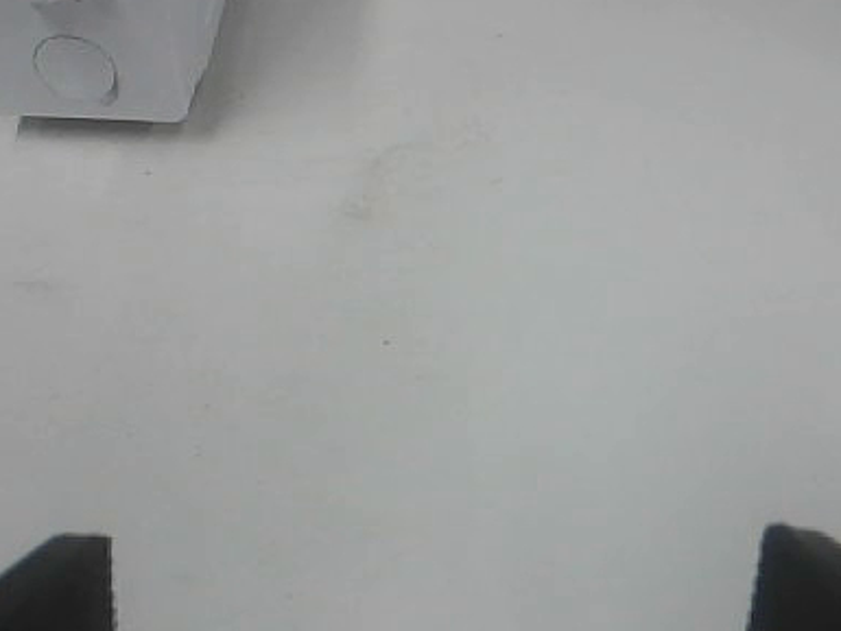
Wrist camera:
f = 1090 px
Do you know how wide the round button near (75,68) is?
A) 3.5 cm
B) 7.6 cm
A
The round button near (75,68) is how far from the camera?
A) 24.0 cm
B) 48.7 cm
C) 11.8 cm
B
